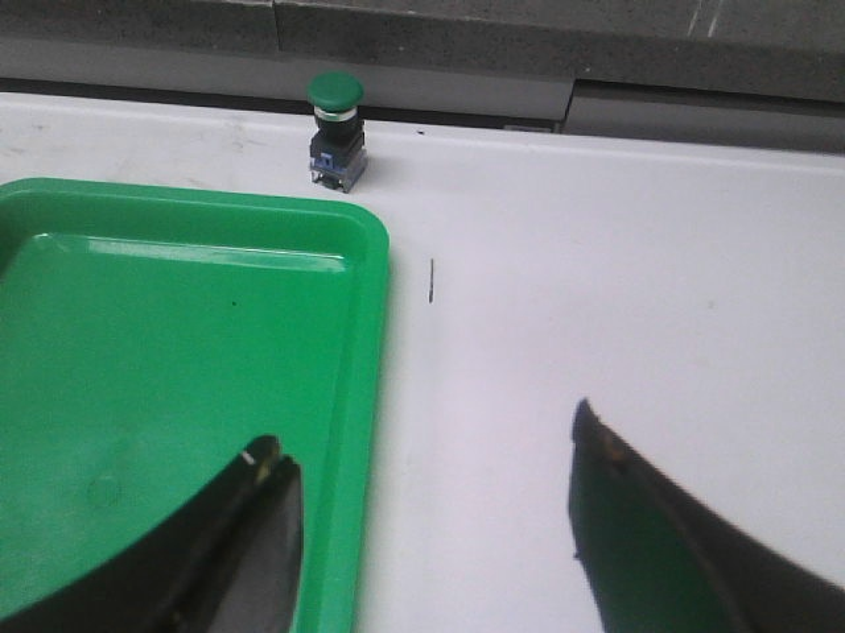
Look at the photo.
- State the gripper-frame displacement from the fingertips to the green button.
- 2.4 inches to the left, 2.0 inches up and 13.7 inches forward in the gripper frame.
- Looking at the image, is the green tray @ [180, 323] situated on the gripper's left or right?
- The answer is left.
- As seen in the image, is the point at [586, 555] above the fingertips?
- No.
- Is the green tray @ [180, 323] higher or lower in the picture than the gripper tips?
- In the picture, the green tray @ [180, 323] appears higher than the gripper tips.
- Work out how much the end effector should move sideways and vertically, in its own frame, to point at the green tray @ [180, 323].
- Aligning the claw with the green tray @ [180, 323] in the end effector's frame takes 5.8 inches to the left and 3.1 inches down.
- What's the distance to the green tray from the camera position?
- Somewhere near 15.4 inches.
